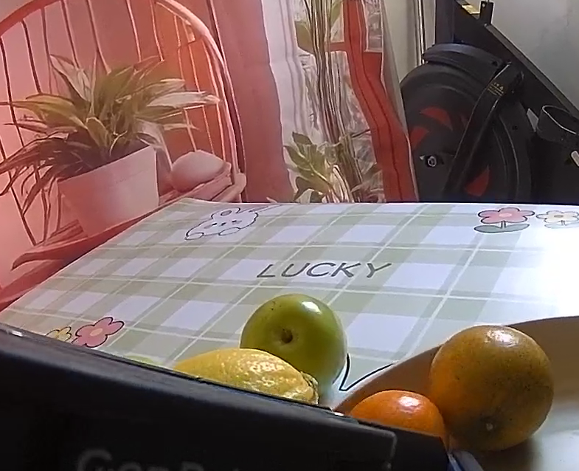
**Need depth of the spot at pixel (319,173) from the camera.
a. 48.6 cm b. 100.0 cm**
b.

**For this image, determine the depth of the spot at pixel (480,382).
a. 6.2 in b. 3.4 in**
a.

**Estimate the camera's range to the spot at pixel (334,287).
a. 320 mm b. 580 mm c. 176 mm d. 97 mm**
a.

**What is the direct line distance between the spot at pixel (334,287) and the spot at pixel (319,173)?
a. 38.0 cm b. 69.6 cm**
b.

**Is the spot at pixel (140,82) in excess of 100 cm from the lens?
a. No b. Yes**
a.

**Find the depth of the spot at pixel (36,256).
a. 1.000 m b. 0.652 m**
b.

